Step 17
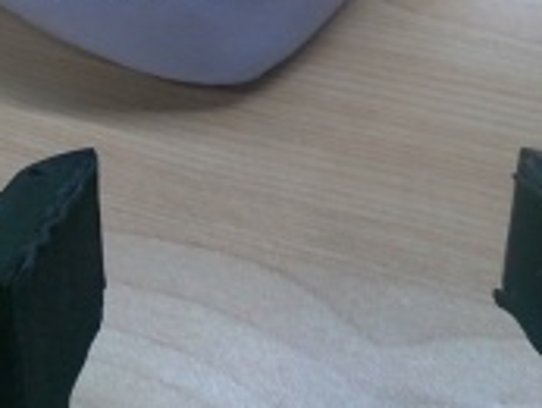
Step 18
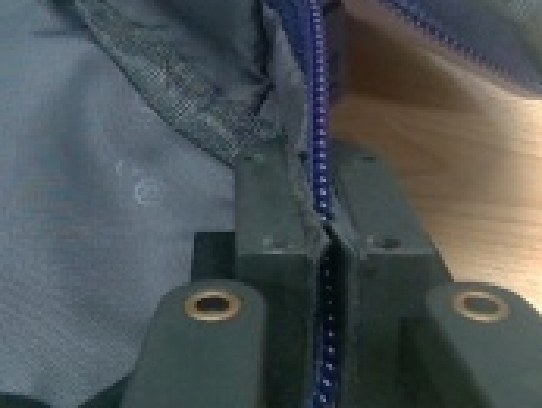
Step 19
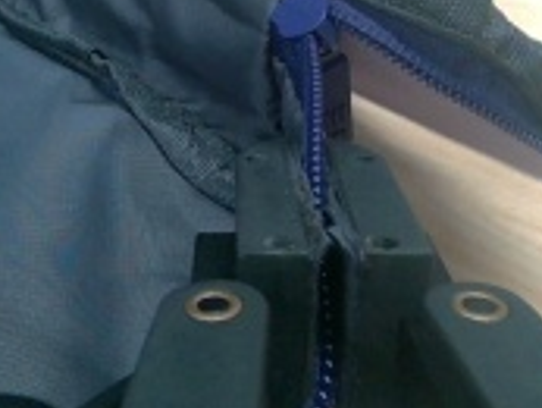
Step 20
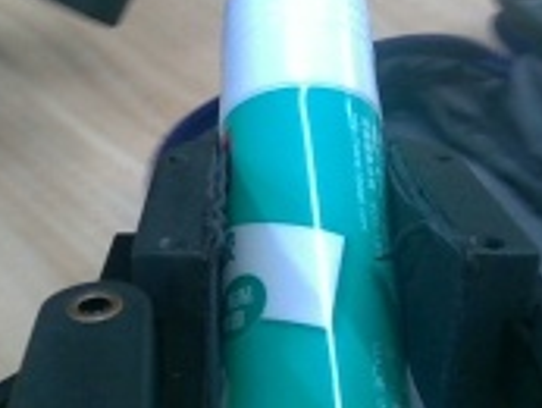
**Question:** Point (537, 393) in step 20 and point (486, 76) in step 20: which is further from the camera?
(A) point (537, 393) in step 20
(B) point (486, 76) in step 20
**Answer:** (B) point (486, 76) in step 20

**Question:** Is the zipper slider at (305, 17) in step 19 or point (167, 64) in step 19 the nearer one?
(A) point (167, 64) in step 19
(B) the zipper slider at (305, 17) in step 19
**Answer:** (B) the zipper slider at (305, 17) in step 19

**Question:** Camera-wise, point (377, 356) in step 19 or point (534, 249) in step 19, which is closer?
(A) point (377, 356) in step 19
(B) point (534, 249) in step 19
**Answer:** (A) point (377, 356) in step 19

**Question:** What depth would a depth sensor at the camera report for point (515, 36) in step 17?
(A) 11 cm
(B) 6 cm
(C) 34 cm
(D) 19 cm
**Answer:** (D) 19 cm

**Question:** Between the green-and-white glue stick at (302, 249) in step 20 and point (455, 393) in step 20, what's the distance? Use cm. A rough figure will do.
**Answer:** 2 cm

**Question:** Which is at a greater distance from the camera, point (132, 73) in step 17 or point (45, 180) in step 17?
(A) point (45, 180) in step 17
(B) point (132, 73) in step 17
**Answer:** (B) point (132, 73) in step 17

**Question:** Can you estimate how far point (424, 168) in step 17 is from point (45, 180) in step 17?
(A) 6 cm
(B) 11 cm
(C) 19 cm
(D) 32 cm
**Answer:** (B) 11 cm

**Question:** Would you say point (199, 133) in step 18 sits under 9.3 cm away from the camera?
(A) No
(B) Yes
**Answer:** (A) No

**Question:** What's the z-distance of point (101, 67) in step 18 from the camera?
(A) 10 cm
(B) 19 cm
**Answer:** (B) 19 cm

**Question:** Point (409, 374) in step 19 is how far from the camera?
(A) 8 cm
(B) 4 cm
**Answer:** (A) 8 cm

